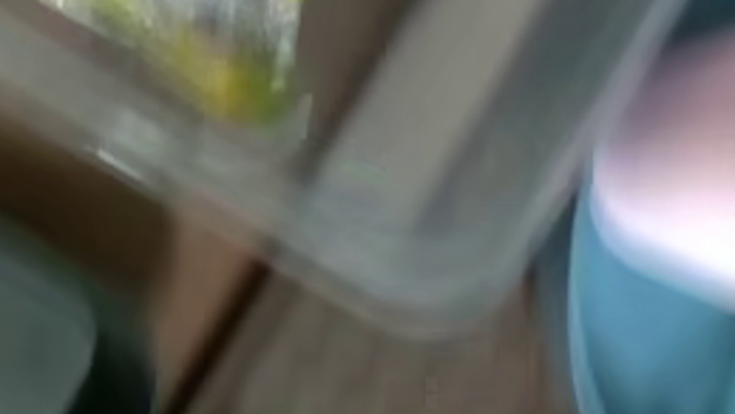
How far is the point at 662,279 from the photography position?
11.79 inches

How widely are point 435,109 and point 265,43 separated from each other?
0.058 m

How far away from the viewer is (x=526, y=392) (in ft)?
0.944

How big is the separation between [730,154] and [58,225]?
0.522ft

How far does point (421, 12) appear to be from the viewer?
249 millimetres

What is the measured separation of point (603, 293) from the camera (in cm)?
29.0

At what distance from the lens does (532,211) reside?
0.169 m

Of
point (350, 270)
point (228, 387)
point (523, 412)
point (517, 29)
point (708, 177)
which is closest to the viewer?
point (350, 270)

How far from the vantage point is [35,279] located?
228 millimetres

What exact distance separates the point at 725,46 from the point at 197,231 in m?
0.139

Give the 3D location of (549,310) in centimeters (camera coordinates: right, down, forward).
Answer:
(5.2, 3.1, 28.1)

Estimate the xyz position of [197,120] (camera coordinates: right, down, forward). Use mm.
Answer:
(-45, -22, 239)

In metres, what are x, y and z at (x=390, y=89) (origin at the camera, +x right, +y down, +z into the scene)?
(0.004, -0.029, 0.237)

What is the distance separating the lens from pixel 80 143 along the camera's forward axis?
23.2 cm

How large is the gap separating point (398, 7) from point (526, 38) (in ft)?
0.227

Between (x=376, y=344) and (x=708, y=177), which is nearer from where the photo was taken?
(x=708, y=177)

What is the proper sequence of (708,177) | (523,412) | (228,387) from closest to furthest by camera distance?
(708,177) < (228,387) < (523,412)

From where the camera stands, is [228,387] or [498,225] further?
[228,387]

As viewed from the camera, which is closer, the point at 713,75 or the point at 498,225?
the point at 498,225

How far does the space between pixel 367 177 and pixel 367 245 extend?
0.179 feet

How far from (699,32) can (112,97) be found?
0.526ft

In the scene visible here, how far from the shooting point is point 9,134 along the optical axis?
0.735 feet

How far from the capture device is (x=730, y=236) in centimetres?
22.3
